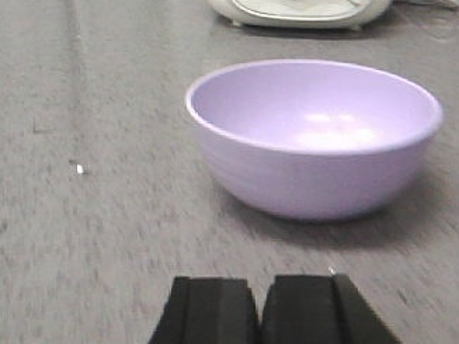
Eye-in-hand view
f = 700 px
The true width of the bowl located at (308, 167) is 11 centimetres.
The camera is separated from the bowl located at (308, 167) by 32 centimetres.
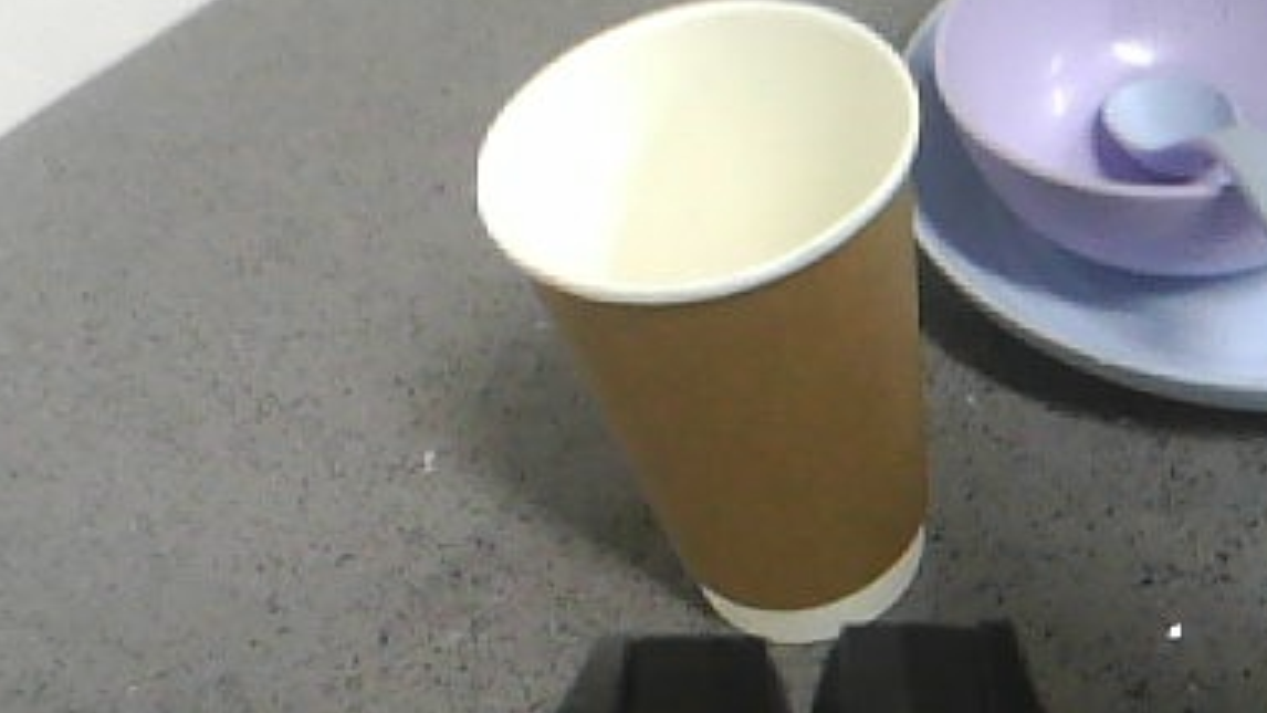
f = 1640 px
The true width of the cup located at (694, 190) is 7 centimetres.
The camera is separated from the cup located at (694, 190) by 37 centimetres.
